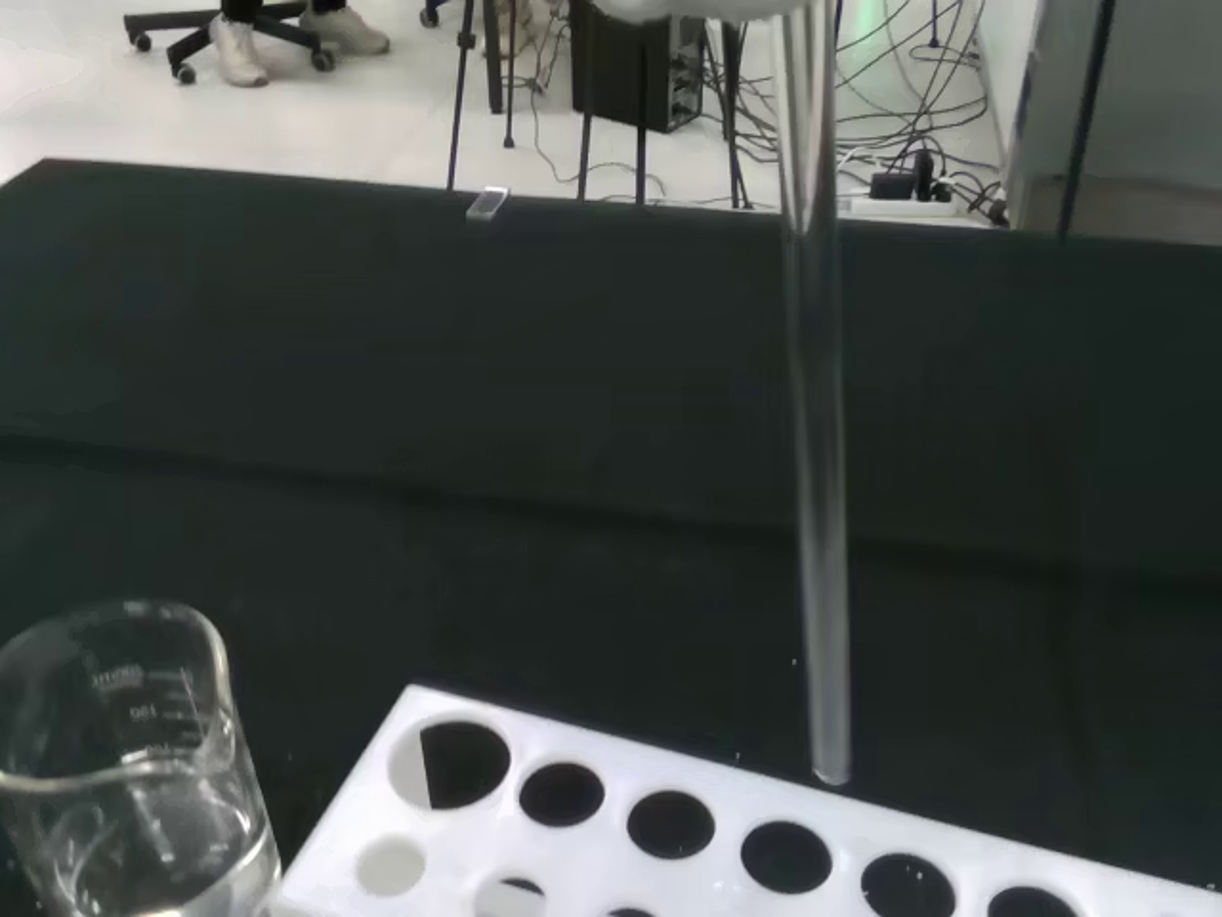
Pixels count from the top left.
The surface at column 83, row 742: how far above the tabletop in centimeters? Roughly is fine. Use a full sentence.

Relative to the tabletop, the height of the surface at column 83, row 742 is 6 cm.

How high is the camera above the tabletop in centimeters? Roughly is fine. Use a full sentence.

The lens's height over the tabletop is 32 cm.

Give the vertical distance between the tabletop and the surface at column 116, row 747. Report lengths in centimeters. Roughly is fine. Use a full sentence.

Measured up from the tabletop, the surface at column 116, row 747 is at 5 cm.

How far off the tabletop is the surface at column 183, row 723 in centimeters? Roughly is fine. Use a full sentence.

Measured up from the tabletop, the surface at column 183, row 723 is at 5 cm.

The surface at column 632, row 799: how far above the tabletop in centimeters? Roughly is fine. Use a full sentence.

Relative to the tabletop, the height of the surface at column 632, row 799 is 9 cm.

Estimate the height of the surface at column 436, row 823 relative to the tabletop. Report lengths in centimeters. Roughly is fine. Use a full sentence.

Measured up from the tabletop, the surface at column 436, row 823 is at 9 cm.

